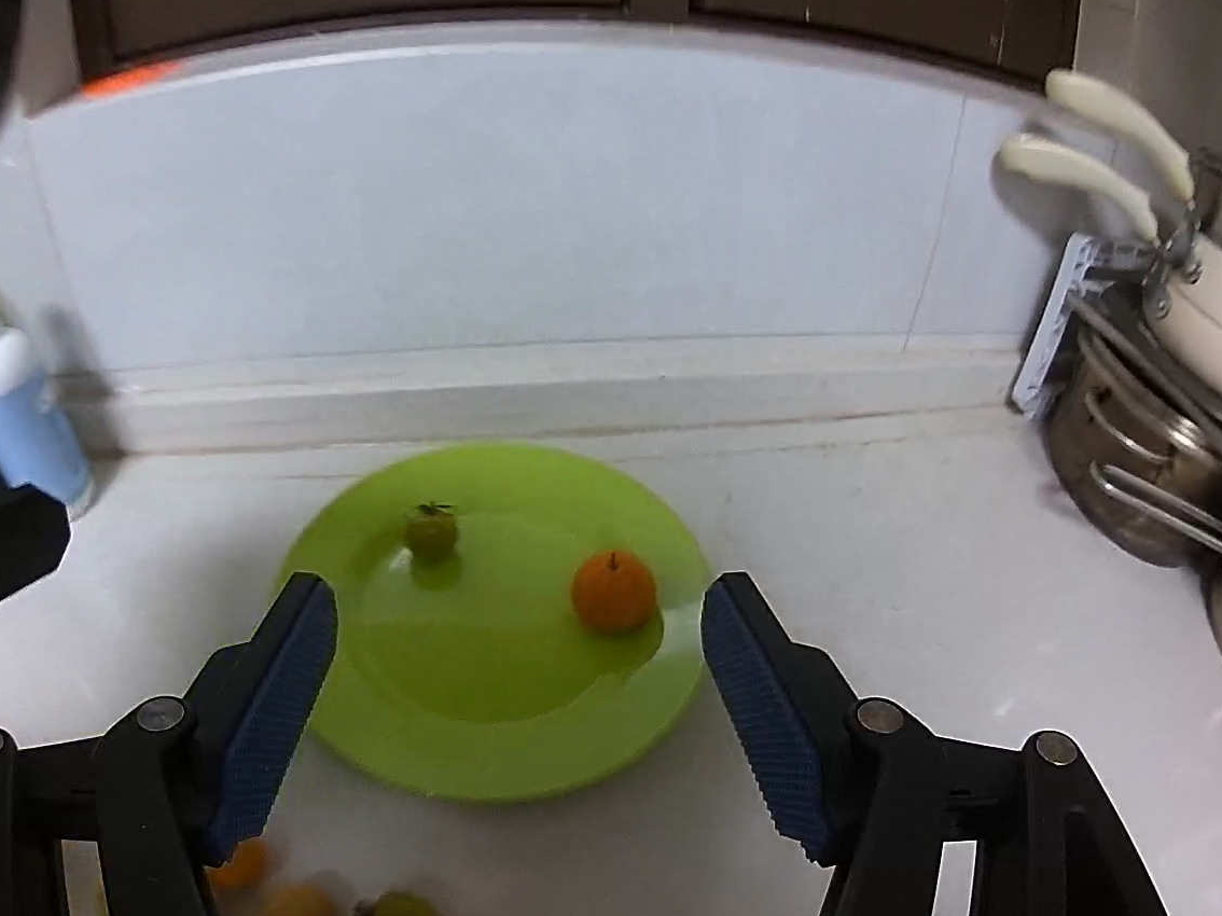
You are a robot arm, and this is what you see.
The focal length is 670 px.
Q1. Is the orange seen at (614, 596) too broad to fit between fingers with a 2 cm opening? Yes or no?
A1. Yes.

Q2. Work out the camera-relative left/right, up/down and forward/back move that takes the orange seen at (614, 596) to the spot where the green plate seen at (464, 684) is.
A2. Left by 7.0 cm, down by 4.3 cm, back by 0.6 cm.

